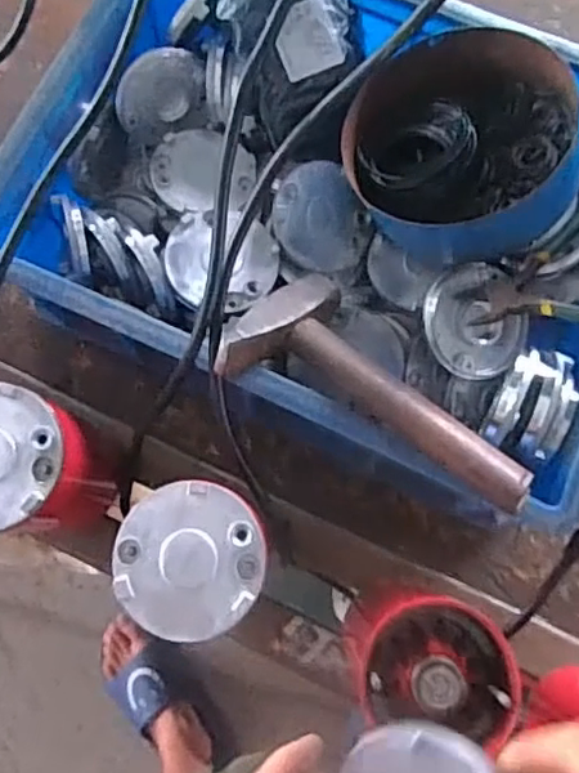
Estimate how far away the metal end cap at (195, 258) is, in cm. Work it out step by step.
Edges: (163, 261), (280, 261)
Physical size ≈ 7.7 cm
Size in the image = 280 - 163 = 117 px
Focal length ≈ 760 px
Depth = focal length · physical size / size in the image = 760 · 7.7 / 117 = 50.0 cm
